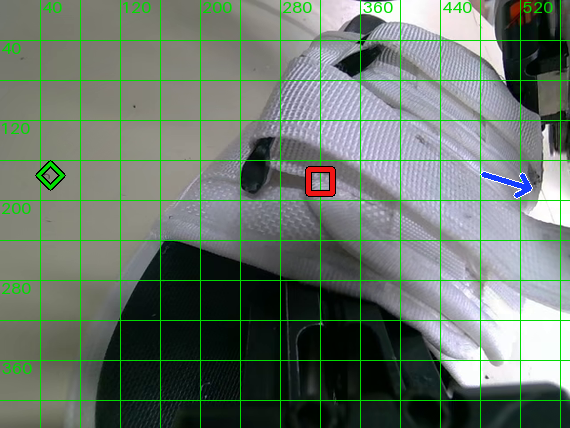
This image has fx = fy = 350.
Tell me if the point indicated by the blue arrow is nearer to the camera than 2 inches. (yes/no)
No
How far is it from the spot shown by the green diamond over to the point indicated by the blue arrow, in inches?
5.1
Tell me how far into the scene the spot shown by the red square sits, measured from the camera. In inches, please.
2.7
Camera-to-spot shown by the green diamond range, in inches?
3.7
